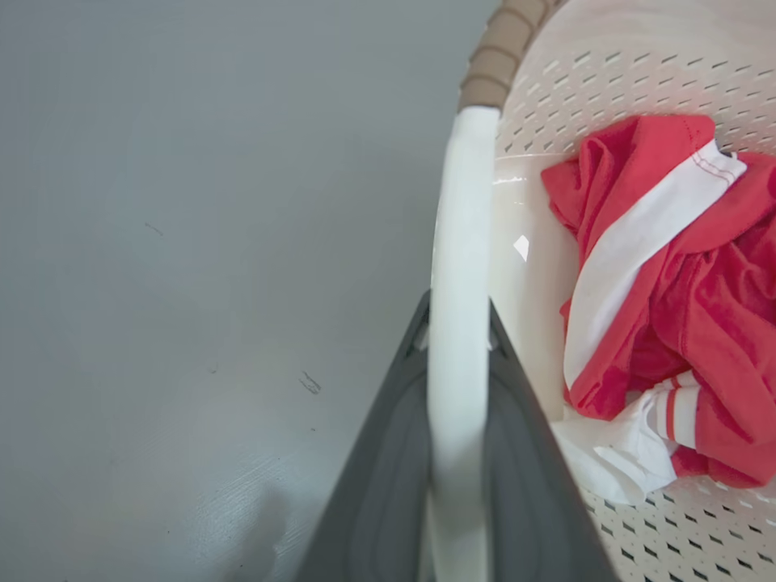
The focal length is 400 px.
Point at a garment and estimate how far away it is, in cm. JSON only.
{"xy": [728, 259], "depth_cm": 17.2}
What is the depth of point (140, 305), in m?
0.213
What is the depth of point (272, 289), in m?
0.222
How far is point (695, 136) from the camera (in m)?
0.180
